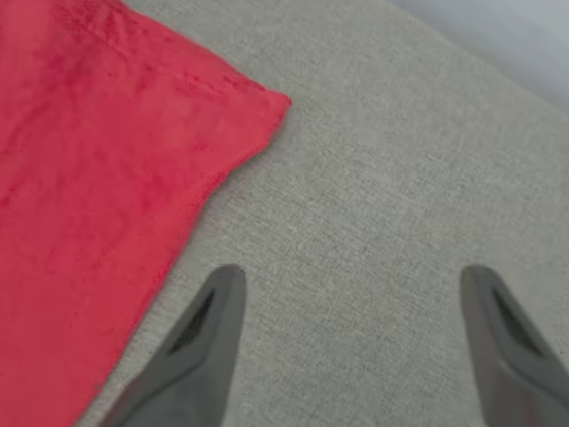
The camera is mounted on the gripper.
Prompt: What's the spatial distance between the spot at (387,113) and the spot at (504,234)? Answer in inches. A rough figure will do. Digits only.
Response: 4

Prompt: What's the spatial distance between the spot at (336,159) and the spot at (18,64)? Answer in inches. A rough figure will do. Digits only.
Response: 6

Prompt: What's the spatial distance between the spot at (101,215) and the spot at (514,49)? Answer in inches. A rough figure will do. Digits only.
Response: 15

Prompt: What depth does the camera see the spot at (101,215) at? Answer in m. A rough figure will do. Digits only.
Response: 0.26

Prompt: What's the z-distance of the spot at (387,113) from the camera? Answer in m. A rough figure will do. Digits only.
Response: 0.30

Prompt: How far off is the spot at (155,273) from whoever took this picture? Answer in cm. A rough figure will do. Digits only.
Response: 25

